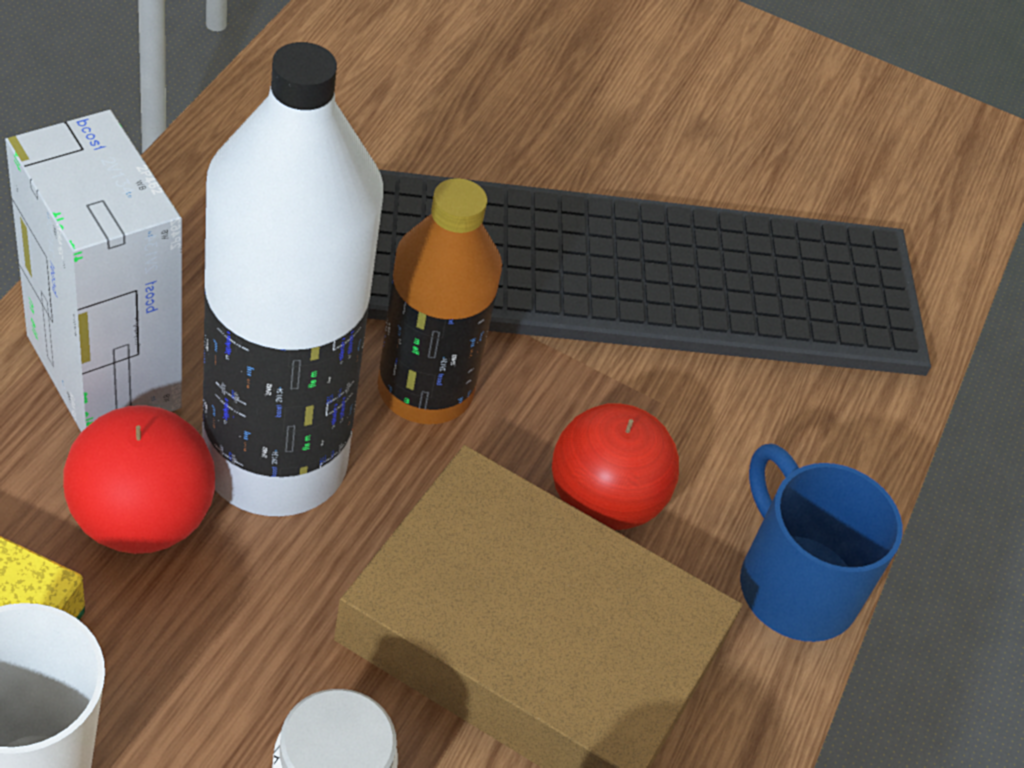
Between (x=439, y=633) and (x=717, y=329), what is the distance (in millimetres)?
325

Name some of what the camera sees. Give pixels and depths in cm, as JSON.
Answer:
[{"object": "bottle", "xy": [287, 291], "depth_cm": 83.1}, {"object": "box", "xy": [98, 266], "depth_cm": 88.6}]

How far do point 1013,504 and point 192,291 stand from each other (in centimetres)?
122.0

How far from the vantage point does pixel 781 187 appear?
1.234 metres

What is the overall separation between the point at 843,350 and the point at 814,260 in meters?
0.082

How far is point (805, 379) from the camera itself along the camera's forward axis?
1118mm

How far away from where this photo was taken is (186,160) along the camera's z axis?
45.56 inches

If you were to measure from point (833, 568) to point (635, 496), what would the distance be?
0.121 m

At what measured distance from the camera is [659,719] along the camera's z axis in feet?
2.911

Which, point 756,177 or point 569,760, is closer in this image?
point 569,760

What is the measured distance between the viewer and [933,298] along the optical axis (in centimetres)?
118.6

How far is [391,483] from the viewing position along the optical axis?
101.2 cm

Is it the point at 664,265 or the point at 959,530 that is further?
the point at 959,530

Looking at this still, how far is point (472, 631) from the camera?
90.4 cm

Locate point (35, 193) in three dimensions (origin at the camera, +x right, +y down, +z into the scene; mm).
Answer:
(-257, -103, 894)

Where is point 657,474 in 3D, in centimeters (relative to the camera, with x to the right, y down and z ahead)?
(8.5, 5.3, 97.2)

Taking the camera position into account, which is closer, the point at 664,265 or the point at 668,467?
the point at 668,467

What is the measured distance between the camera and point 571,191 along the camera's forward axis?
3.860ft
